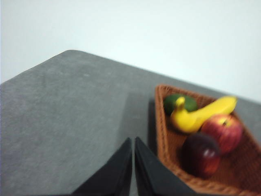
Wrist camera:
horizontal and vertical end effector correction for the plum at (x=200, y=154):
Right 99 mm and down 104 mm.
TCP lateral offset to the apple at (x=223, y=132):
Right 157 mm.
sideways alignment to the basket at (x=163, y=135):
Right 44 mm.
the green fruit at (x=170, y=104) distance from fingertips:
307 mm.
